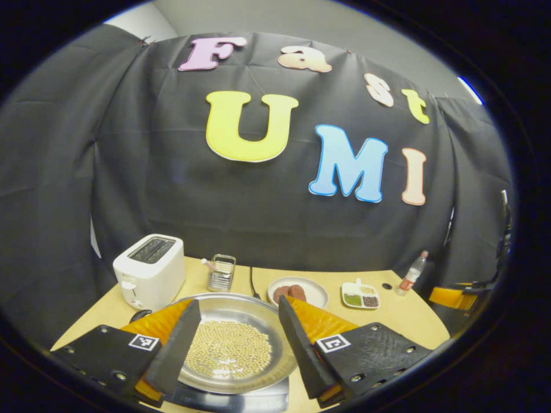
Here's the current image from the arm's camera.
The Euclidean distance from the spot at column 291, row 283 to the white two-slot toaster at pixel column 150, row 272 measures 48.2 cm.
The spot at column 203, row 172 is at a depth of 61.9 cm.
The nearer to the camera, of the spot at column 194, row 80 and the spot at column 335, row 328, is the spot at column 335, row 328.
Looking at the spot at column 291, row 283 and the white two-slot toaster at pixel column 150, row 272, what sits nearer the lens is the white two-slot toaster at pixel column 150, row 272.
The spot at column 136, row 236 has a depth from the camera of 61.5 cm.
